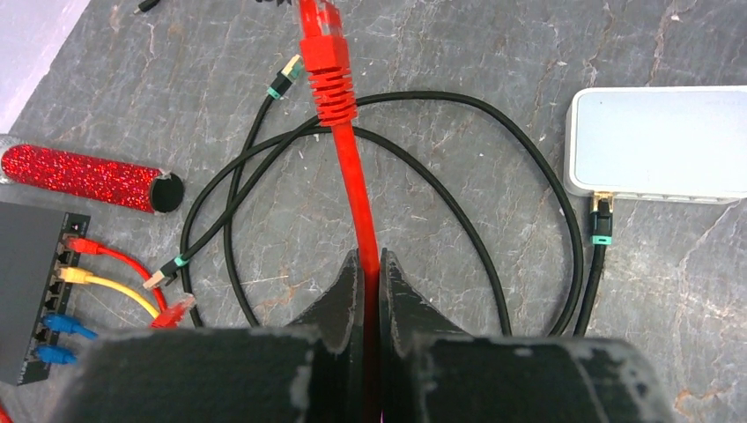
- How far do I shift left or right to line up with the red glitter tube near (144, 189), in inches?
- 7.7 inches left
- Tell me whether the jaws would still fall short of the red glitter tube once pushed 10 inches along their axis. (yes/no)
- no
